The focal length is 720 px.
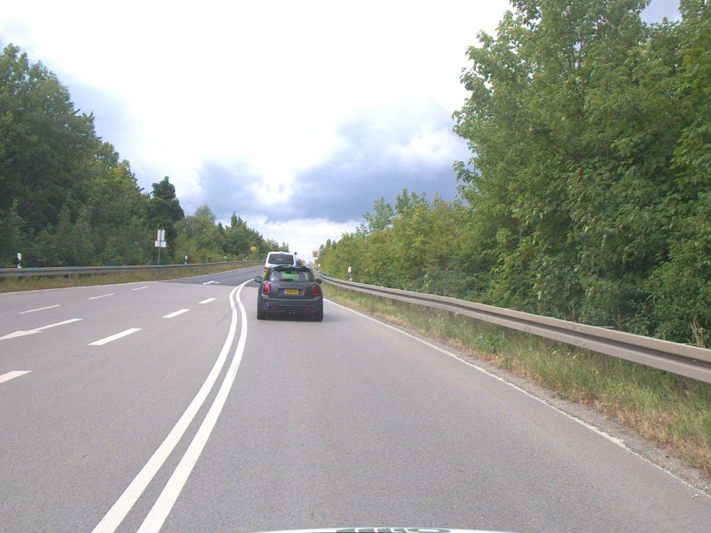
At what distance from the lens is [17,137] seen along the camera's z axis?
38.6 meters

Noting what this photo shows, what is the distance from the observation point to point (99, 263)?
122 feet

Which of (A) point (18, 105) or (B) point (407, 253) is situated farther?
(A) point (18, 105)

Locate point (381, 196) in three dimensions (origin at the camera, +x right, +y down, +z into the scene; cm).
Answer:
(145, -372, 3995)

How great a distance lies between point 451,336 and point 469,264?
9347mm

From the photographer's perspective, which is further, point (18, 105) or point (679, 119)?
point (18, 105)

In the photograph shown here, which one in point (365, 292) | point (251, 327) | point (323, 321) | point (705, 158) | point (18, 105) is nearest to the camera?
point (705, 158)

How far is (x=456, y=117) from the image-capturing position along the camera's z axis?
63.7 ft

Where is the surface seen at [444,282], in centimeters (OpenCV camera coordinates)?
(282, 49, 2266)

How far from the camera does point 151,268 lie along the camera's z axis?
40945 mm

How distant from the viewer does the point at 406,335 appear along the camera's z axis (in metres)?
15.7

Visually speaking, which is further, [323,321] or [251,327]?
[323,321]

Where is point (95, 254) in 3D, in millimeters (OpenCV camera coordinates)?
(-13298, -597, 36649)

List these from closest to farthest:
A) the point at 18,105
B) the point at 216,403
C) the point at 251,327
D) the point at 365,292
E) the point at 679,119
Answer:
the point at 216,403 → the point at 679,119 → the point at 251,327 → the point at 365,292 → the point at 18,105

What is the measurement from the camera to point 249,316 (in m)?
19.2

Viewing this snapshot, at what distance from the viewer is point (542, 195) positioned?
611 inches

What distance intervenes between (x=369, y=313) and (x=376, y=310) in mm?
257

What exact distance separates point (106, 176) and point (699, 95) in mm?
55522

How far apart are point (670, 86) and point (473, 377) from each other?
555cm

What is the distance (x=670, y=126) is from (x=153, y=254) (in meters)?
43.8

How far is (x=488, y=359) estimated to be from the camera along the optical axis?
11498 millimetres

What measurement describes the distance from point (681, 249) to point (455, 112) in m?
10.5

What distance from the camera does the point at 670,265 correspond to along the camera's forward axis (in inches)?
387
